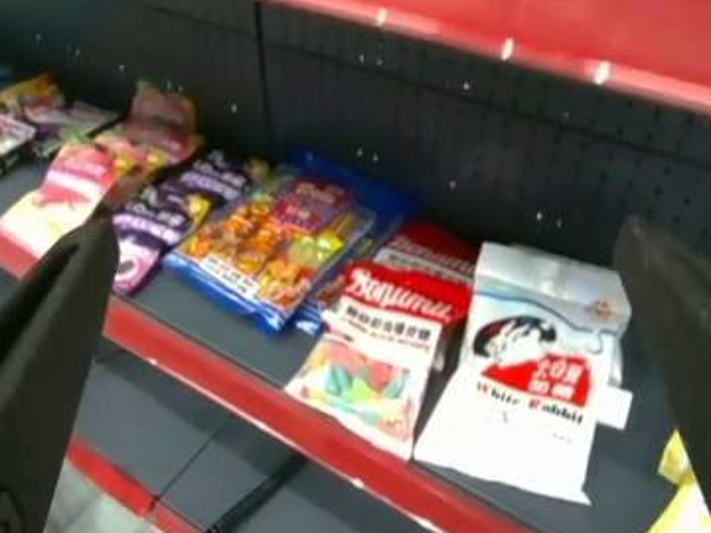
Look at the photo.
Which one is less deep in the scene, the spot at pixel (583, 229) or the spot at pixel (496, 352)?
the spot at pixel (496, 352)

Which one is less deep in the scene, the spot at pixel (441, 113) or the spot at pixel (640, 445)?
the spot at pixel (640, 445)

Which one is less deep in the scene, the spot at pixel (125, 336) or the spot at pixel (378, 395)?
the spot at pixel (378, 395)

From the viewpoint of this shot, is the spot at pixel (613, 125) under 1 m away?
yes

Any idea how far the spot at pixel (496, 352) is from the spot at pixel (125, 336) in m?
0.379 m

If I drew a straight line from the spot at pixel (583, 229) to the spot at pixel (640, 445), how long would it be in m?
0.221 m

